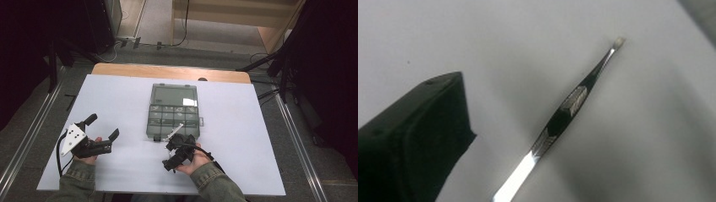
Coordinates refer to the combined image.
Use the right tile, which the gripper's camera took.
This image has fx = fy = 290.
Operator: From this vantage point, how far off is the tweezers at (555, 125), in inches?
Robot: 4.6 inches
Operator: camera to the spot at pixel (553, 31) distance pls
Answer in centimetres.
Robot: 11.7 centimetres
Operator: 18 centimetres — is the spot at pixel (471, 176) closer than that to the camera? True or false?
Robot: True
